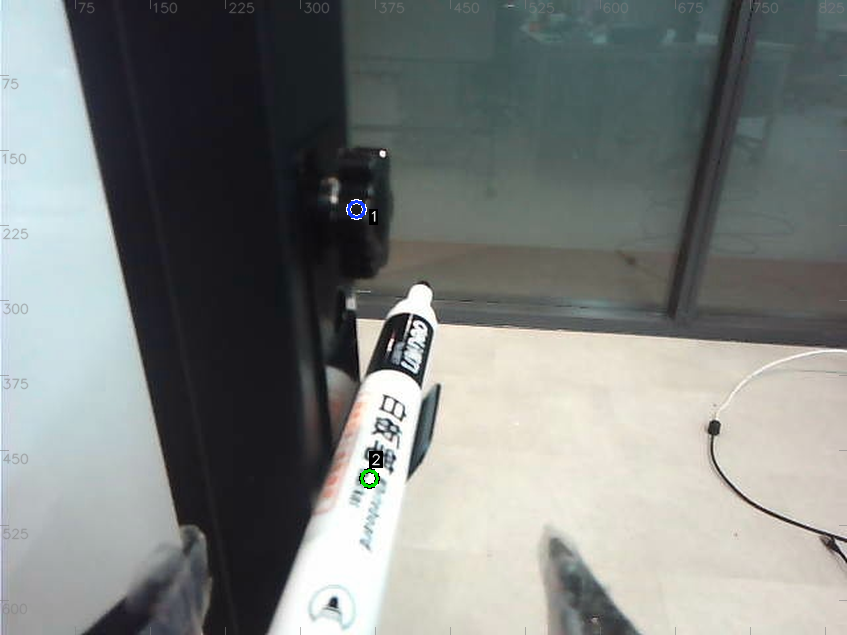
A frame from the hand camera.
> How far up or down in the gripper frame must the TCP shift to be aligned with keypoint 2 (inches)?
In the eye-in-hand camera, the up/down gap between the gripper's aim and keypoint 2 is 0.1in up.
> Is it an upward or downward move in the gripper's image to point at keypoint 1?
To face keypoint 1 head-on, the arm should shift in its camera frame up.
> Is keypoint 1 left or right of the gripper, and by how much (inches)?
The side offset from the fingertips to keypoint 1 works out to 0.1in to the left.
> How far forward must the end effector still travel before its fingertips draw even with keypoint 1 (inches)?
The along-axis distance from the fingertips to keypoint 1 works out to 0.9in.
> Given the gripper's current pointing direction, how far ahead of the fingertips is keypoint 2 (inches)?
Projected onto the approach axis, the distance from the fingertips to keypoint 2 comes to 0.5in.
